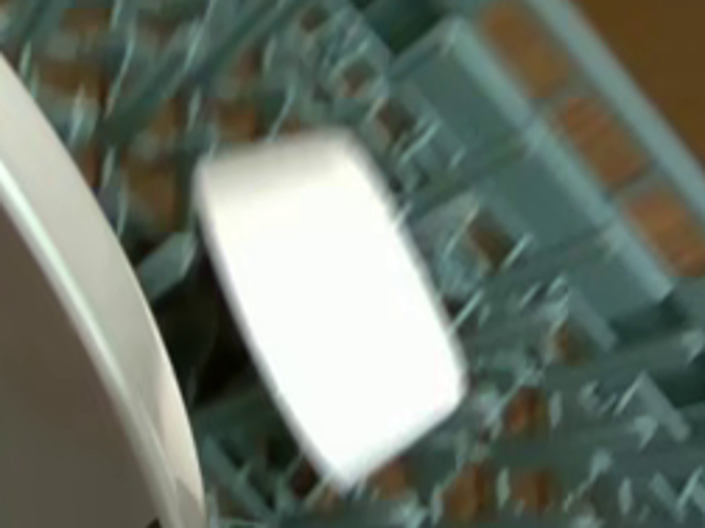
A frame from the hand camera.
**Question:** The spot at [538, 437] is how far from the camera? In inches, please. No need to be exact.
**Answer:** Around 17in

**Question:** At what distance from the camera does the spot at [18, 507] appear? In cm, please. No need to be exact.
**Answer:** Around 10cm

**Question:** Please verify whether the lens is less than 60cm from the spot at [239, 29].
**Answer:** Yes

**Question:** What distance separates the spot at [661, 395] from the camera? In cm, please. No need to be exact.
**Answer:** Around 47cm

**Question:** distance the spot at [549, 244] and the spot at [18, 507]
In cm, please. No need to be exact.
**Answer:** Around 37cm

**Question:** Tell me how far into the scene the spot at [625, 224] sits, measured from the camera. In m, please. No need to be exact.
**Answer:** Around 0.43m

